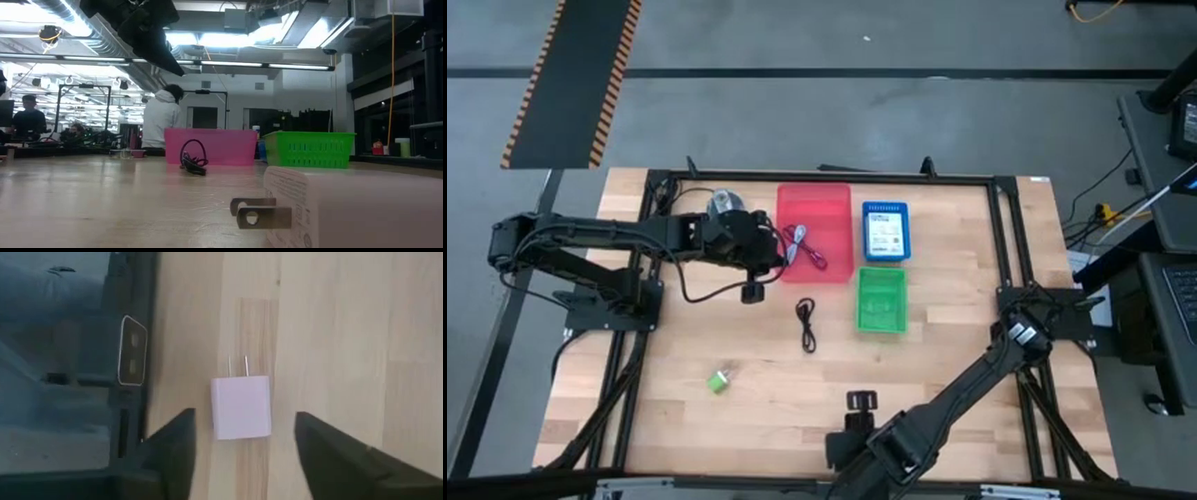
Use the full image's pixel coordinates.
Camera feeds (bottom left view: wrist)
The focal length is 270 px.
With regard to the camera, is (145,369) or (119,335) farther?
(145,369)

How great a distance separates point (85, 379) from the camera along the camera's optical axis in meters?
0.157

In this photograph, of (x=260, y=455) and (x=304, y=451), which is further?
(x=260, y=455)

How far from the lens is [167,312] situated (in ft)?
0.707

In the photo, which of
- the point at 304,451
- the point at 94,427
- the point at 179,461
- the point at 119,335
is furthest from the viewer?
the point at 94,427

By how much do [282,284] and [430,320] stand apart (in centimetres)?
12.7

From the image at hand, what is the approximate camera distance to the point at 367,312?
217 mm

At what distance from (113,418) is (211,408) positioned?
7.5cm

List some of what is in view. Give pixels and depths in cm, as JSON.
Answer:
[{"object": "white plug", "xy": [241, 406], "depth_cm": 18.5}]

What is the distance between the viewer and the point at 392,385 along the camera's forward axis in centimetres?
21.5

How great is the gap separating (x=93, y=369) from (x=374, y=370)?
0.206 metres

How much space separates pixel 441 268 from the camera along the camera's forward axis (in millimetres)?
219

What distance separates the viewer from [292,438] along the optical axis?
0.213m

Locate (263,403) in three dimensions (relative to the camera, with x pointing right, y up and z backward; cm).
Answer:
(2.9, -1.9, -18.5)

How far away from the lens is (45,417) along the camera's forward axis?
21.5cm

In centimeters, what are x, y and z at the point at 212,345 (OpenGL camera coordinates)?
(-0.7, 2.4, -21.5)

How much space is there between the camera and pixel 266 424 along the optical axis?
0.185m

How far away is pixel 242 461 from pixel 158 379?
93mm
